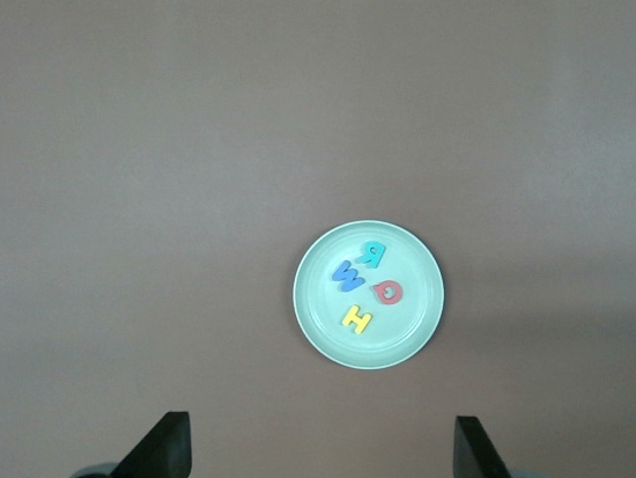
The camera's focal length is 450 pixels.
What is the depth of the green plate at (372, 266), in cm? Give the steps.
Actual size ≈ 20.0 cm
Edge pixels: (294, 295), (443, 295)
Apparent size = 443 − 294 = 149 px
Distance from the camera = focal length × actual size / apparent size = 450 × 20.0 / 149 = 60.4 cm
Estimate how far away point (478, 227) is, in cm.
60.9
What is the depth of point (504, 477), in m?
0.115
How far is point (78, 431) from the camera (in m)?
0.661
